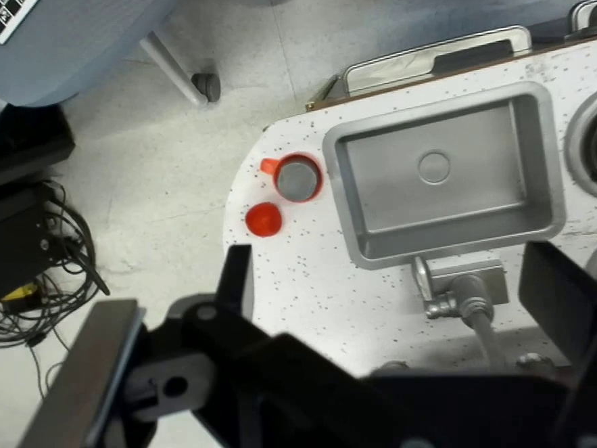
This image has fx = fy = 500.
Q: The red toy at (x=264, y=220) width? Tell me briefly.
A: Roughly 4.3 centimeters.
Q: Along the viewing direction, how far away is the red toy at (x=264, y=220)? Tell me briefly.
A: About 59.3 centimeters.
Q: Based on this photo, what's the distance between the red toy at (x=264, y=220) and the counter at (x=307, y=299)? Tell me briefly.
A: Around 13.1 centimeters.
